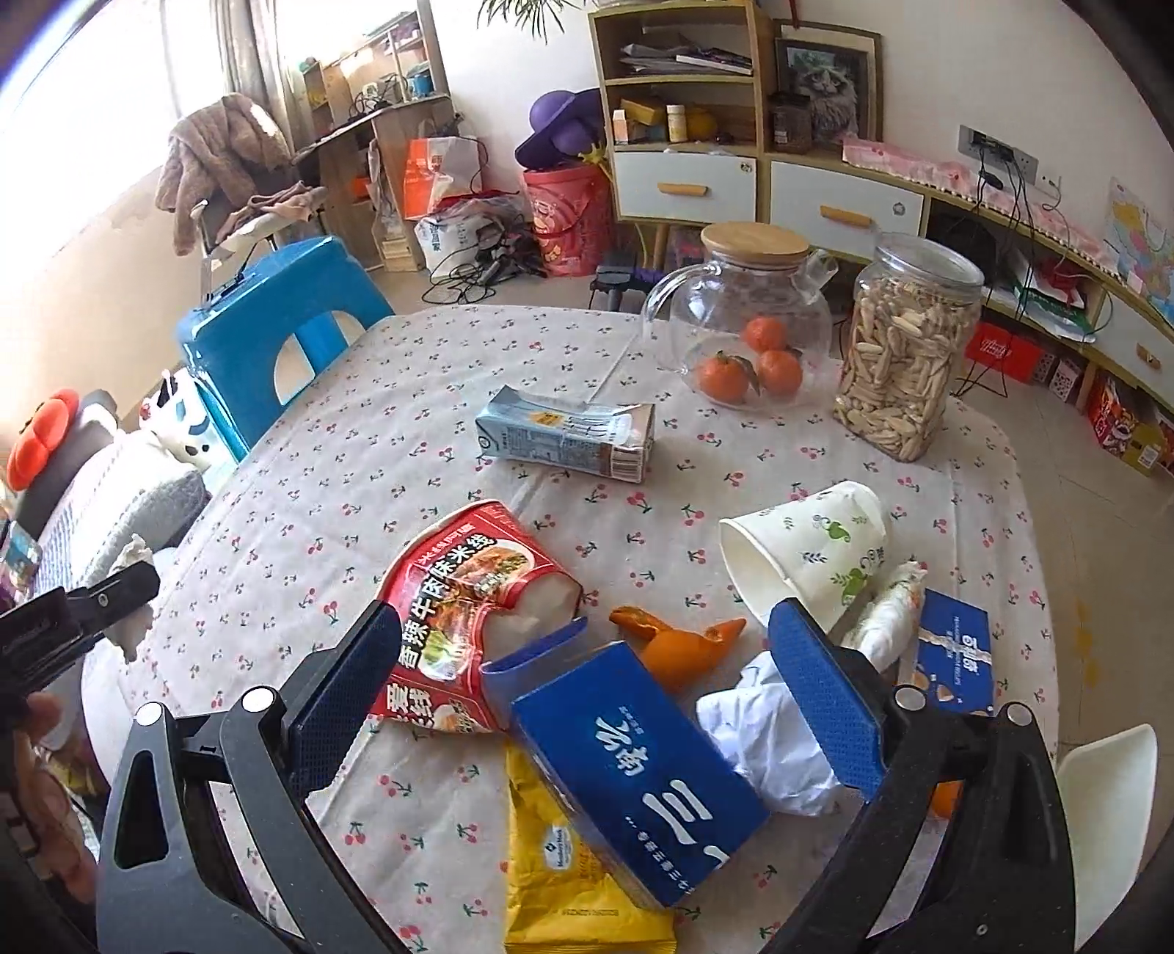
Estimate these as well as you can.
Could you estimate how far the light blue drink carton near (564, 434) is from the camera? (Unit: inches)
11.6
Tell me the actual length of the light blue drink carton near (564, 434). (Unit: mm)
121
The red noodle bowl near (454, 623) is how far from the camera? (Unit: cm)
20.4
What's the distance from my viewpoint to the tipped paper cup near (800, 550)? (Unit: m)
0.203
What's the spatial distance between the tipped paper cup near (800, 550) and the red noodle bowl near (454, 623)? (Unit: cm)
17.1
